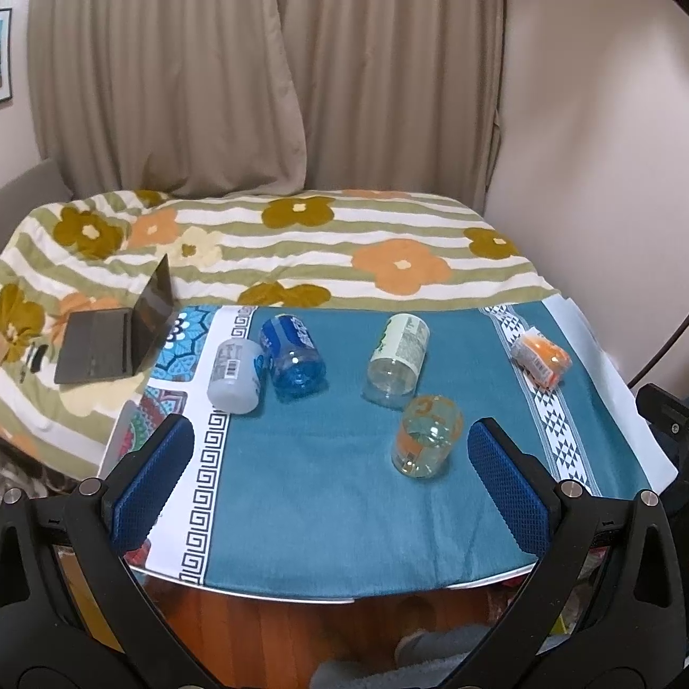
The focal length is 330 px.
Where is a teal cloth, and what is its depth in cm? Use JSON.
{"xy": [315, 513], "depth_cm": 28.8}
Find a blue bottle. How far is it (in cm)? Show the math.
Position in the image: (298, 369)
Opposite edges: (280, 314), (305, 396)
Span in the image = sqrt((305 - 280)**2 + (396 - 314)**2) = 86 px
Real span ~ 10.5 cm
Distance = focal length * real span / span in the image = 330 * 10.5 / 86 = 40.3 cm
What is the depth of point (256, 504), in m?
0.292
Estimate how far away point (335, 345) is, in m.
0.458
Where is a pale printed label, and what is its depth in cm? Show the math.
Position in the image: (404, 341)
Opposite edges: (382, 334), (425, 349)
Span in the image = sqrt((425 - 382)**2 + (349 - 334)**2) = 46 px
Real span ~ 5.6 cm
Distance = focal length * real span / span in the image = 330 * 5.6 / 46 = 40.2 cm
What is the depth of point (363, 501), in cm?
29.9
